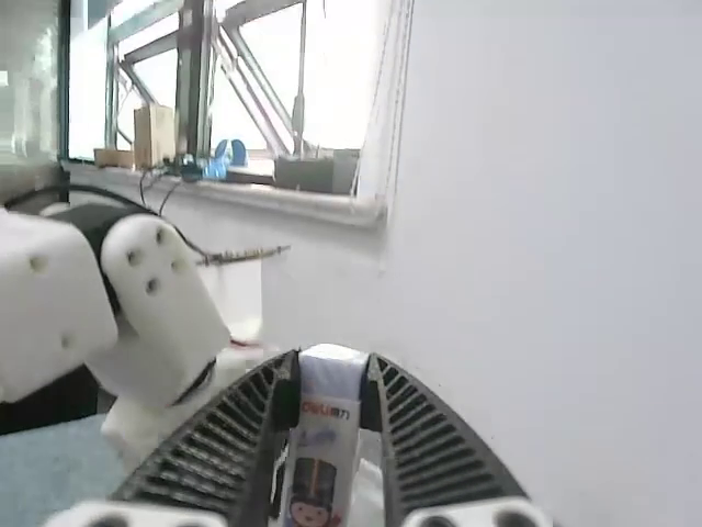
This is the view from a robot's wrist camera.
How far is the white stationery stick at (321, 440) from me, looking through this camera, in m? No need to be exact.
0.12 metres
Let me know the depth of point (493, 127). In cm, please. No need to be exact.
50 centimetres
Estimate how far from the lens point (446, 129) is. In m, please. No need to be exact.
0.55 metres
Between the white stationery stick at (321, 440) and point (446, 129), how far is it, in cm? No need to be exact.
48 centimetres
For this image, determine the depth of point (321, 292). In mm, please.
713 millimetres
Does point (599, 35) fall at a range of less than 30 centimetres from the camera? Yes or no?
no
